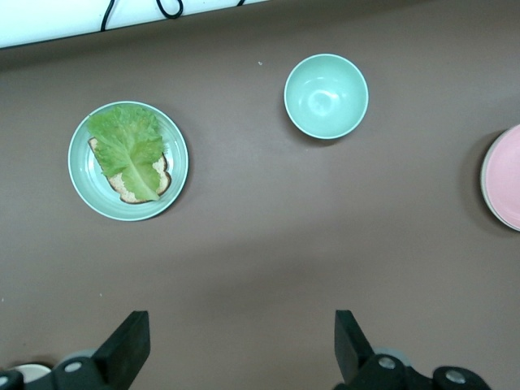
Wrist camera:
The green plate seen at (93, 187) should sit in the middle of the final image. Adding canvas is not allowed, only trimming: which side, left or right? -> right
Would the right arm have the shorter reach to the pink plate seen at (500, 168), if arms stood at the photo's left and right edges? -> yes
